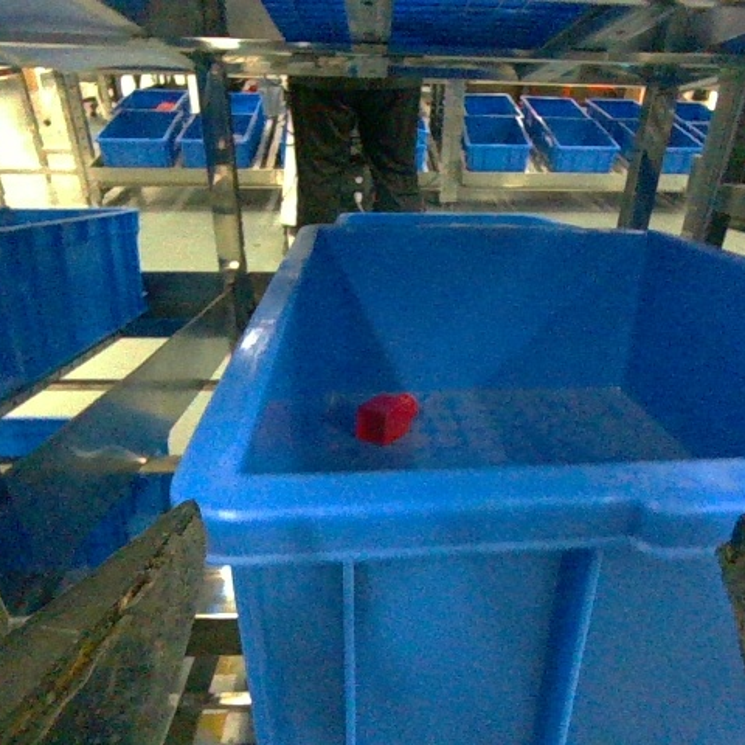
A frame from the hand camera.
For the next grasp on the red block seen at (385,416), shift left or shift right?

left

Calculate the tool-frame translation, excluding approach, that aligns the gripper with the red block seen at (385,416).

Left: 3.8 centimeters, down: 22.0 centimeters.

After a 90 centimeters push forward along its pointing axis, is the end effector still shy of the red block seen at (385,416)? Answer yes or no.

No.

